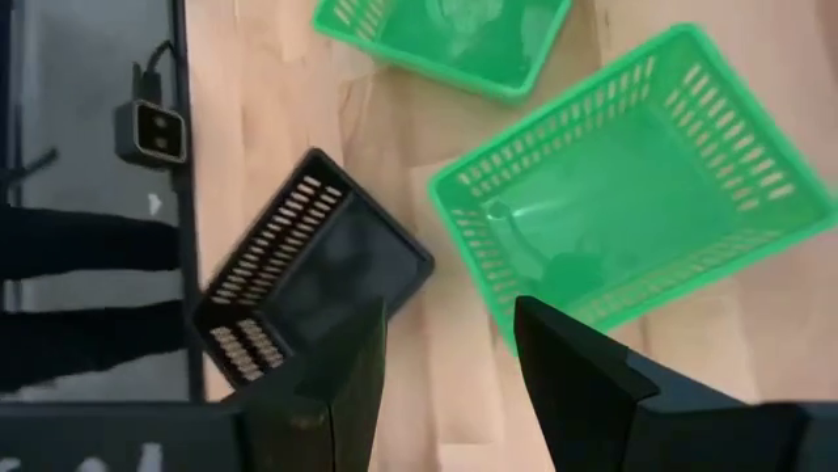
Does pushing the gripper 9 inches ahead make its fingertips overshoot the green basket at 647,185?

Yes.

Horizontal direction for moving the green basket at 647,185 to the black basket at 327,256? (left/right)

Left.

